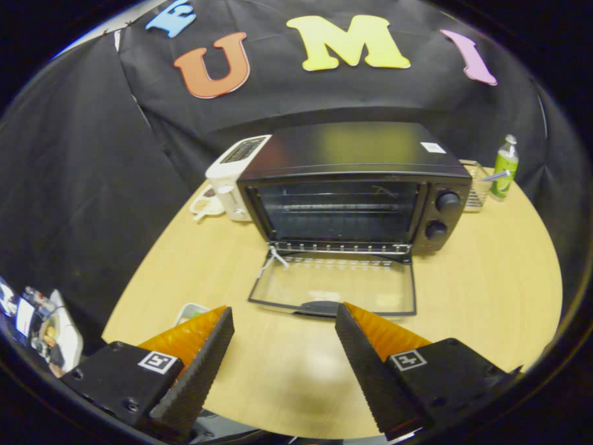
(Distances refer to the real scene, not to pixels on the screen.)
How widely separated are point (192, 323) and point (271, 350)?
0.744ft

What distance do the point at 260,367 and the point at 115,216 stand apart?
3.049 feet

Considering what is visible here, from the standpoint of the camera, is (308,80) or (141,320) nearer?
(141,320)

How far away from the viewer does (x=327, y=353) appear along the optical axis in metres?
0.25

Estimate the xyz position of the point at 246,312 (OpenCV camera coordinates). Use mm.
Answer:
(-86, 179, 328)

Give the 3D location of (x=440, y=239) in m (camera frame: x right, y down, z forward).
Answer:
(0.228, 0.028, 0.273)

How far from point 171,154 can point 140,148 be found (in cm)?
16.1

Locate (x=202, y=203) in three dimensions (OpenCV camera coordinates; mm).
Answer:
(-288, -69, 599)

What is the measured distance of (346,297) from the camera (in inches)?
12.39

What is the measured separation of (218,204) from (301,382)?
1.775 feet

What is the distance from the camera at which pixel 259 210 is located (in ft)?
1.13

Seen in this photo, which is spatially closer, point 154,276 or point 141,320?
point 141,320

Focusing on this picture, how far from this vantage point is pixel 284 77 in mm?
518

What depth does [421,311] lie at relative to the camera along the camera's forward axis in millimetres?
259

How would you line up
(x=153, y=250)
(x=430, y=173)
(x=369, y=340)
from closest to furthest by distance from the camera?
(x=369, y=340) < (x=430, y=173) < (x=153, y=250)

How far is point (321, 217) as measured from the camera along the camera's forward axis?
42.4 centimetres

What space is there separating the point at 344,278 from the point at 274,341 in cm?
16.9

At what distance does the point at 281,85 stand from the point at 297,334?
0.76 m

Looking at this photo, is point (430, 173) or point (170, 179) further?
point (170, 179)

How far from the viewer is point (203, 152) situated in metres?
0.75

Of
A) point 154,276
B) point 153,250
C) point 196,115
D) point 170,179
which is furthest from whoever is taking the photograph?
point 170,179

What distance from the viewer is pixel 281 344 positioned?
0.27m

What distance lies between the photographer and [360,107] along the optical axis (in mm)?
555
